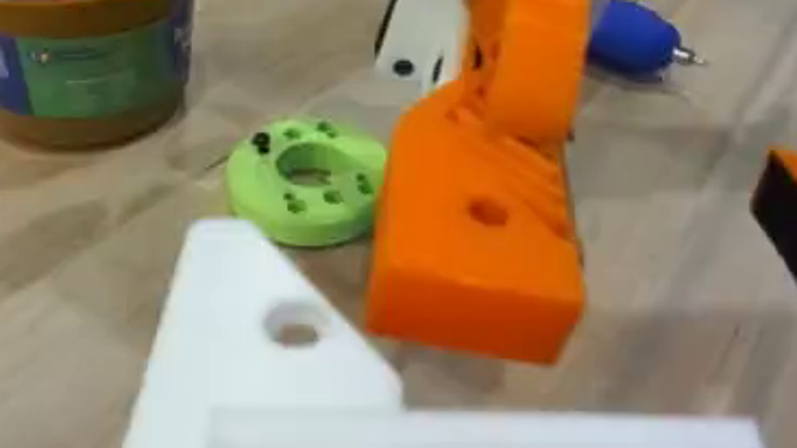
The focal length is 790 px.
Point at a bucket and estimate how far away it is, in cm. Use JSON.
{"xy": [62, 27], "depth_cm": 39.1}
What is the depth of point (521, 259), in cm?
14.7
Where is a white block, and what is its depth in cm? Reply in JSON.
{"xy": [275, 364], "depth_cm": 12.6}
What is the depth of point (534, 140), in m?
0.177
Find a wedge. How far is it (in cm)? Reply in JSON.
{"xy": [482, 177], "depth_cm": 16.4}
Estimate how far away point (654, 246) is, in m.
0.419
